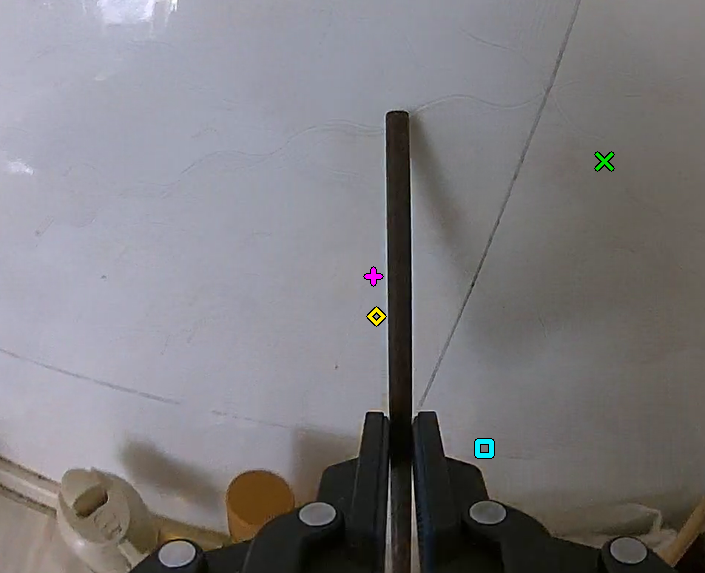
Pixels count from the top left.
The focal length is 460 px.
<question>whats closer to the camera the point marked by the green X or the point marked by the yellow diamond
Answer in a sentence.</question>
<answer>The point marked by the green X is the nearer one.</answer>
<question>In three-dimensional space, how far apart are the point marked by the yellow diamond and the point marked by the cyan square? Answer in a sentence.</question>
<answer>It comes to 4.2 in.</answer>
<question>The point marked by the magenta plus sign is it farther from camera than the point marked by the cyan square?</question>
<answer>No.</answer>
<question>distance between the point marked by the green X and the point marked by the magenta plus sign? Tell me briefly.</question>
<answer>About 3.6 in, straight-line.</answer>
